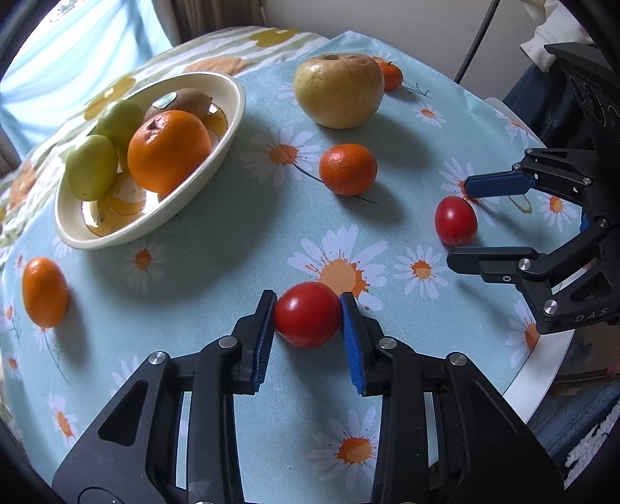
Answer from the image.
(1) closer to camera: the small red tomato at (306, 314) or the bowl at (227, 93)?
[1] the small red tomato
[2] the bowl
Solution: 1
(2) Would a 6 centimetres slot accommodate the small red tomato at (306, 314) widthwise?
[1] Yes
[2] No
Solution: 1
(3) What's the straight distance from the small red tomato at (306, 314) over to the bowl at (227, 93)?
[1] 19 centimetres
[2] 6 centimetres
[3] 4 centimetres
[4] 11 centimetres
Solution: 1
